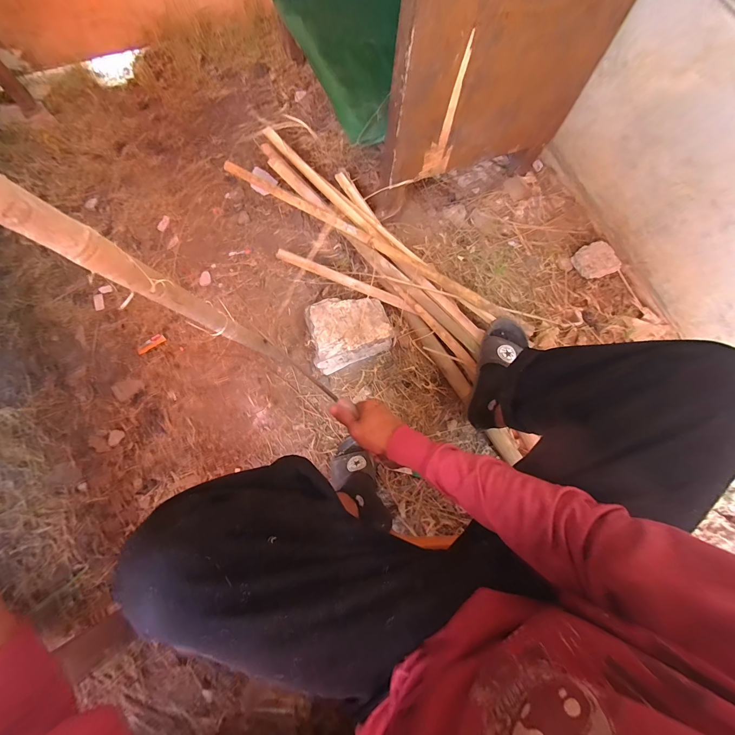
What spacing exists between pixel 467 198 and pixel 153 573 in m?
1.179

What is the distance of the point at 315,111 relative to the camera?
1122 millimetres

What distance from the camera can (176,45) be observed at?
44.91 inches

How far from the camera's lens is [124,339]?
0.893 metres

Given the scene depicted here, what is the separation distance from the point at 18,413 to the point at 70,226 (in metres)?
0.899

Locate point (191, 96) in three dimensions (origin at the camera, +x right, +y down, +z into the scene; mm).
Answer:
(-597, -921, 1116)

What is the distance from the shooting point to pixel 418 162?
0.801 m

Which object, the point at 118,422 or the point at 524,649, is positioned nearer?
the point at 524,649

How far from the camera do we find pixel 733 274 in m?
0.694

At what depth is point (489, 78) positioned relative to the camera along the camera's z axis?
27.18 inches

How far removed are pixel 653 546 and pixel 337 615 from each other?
0.288m

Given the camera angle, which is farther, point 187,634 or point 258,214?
point 258,214

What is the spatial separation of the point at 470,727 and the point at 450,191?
1206mm

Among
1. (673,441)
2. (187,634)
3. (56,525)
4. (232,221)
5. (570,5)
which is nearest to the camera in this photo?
(187,634)

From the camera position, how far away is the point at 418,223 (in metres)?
1.012

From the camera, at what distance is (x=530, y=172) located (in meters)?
1.056

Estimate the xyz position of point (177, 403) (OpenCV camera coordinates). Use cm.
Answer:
(-49.3, 9.3, 85.1)

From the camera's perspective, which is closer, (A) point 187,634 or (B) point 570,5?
(A) point 187,634

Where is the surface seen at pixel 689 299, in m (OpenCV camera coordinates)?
(0.772, -0.163, 0.786)

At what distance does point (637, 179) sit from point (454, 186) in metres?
0.491

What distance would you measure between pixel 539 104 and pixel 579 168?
250 mm

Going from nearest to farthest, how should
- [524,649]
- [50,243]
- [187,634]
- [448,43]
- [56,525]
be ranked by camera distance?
[50,243] → [187,634] → [524,649] → [448,43] → [56,525]

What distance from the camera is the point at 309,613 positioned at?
1.018ft
